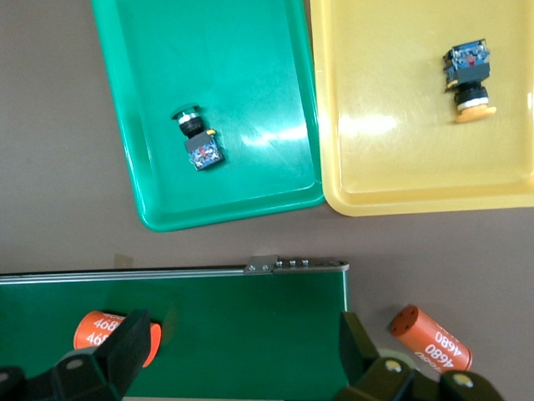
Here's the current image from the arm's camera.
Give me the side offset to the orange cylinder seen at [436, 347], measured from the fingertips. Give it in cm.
Right: 20.5 centimeters.
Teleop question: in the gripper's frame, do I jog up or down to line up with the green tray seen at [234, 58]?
Up.
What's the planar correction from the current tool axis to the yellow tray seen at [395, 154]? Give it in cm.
Right: 16.5 centimeters and up: 9.0 centimeters.
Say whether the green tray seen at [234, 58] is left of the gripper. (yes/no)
Yes.
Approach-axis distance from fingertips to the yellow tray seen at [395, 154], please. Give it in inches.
About 9.1 inches.
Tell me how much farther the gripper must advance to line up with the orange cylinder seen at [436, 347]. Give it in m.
About 0.188 meters.
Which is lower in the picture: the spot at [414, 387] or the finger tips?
The spot at [414, 387].
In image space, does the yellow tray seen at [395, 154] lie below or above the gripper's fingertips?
Above.
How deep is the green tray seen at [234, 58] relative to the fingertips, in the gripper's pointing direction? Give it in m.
About 0.263 meters.
